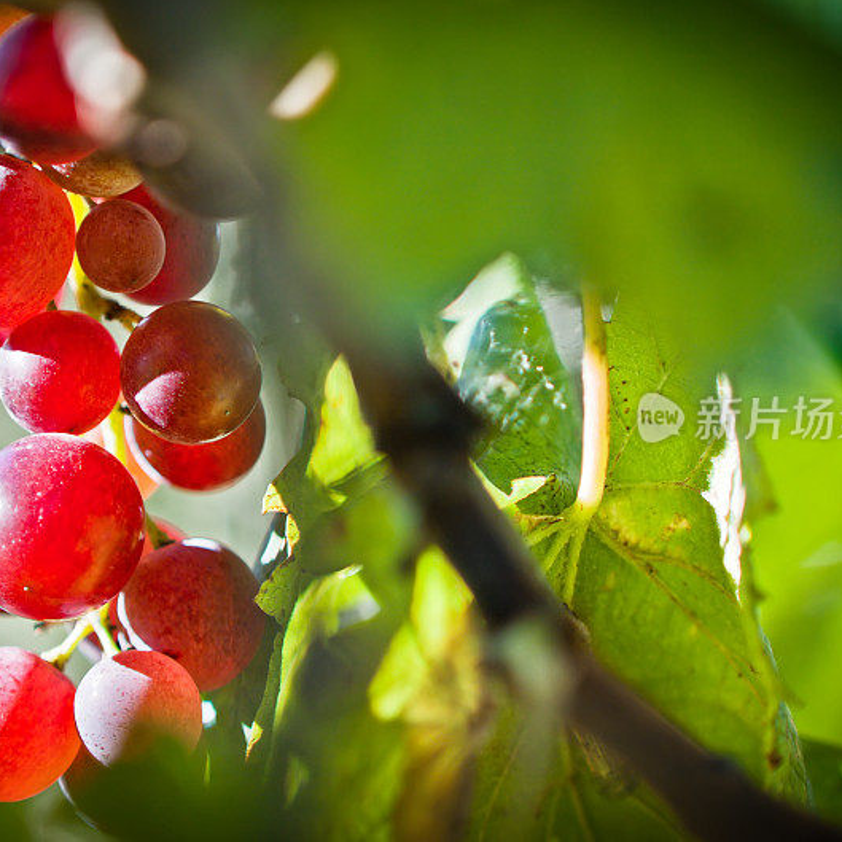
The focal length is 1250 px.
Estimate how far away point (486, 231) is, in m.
0.073
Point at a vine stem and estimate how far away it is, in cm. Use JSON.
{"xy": [589, 432], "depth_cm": 14.4}
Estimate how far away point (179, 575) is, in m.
0.148
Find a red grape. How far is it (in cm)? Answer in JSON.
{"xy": [51, 527], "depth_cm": 13.2}
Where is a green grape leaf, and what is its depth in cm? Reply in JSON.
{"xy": [637, 534], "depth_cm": 14.7}
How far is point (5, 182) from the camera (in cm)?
12.9
